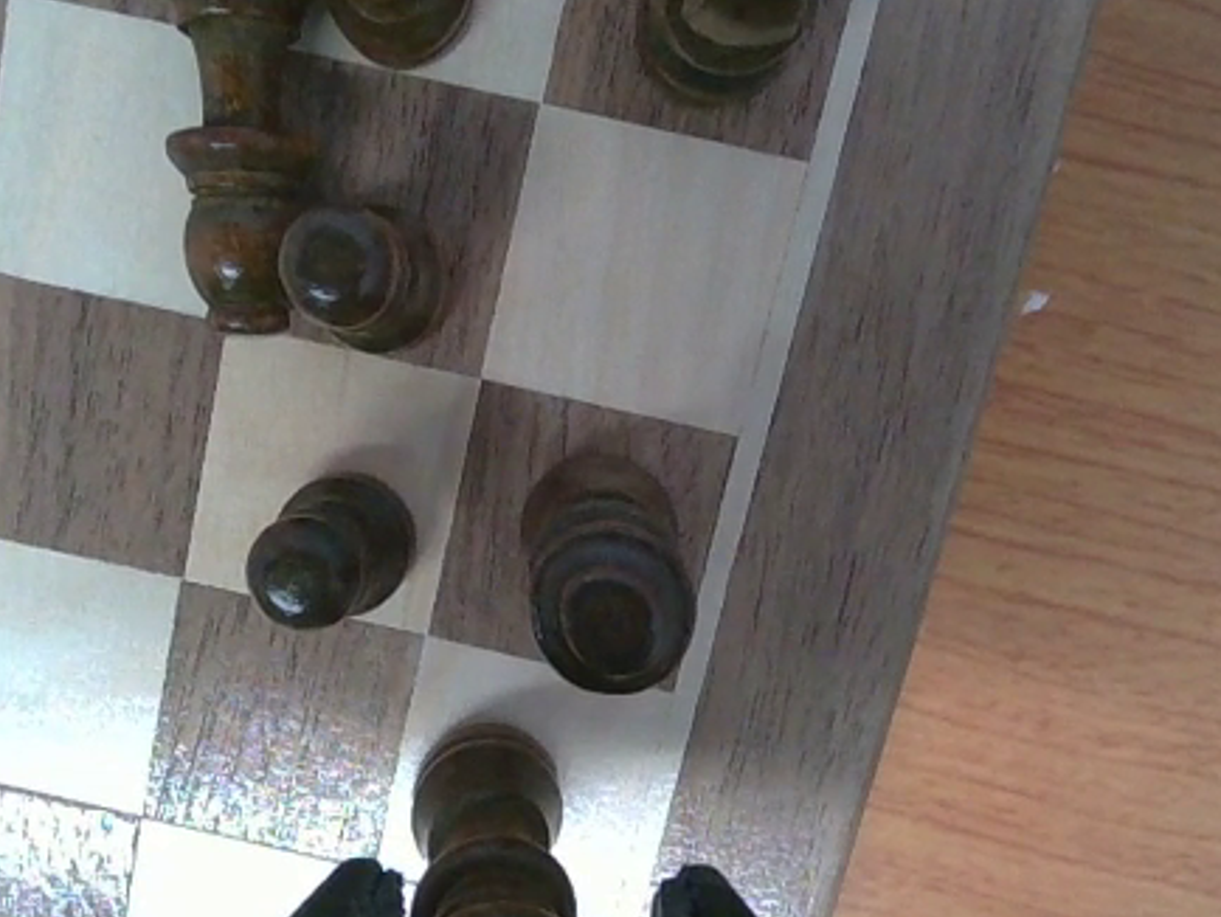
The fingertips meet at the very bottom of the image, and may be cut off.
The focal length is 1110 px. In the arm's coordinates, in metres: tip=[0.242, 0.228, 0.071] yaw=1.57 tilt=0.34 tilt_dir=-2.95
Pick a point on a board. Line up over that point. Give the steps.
Board: at (932, 288)
Where the gripper would land: (539, 907)
Error right in the picture ≈ 0.042 m
Error up in the picture ≈ 0.055 m
Picture right, in the arm's axes = (cos(yaw), sin(yaw)) = (cos(1.57), sin(1.57)) = (0.001, 1.000)
Picture up, in the arm's axes = (-sin(yaw), cos(yaw)) = (-1.000, 0.001)
Move = error right × picture right + error up × picture up = 0.042 × (0.001, 1.000) + 0.055 × (-1.000, 0.001) = (-0.055, 0.042) m
Goal = tip + move = (0.242, 0.228) + (-0.055, 0.042) = (0.187, 0.270) m
Length of the move = √((-0.055)² + 0.042²) = 0.069 m
Already lined up (within 0.02 m)? 0.069 ≥ 0.02, so no
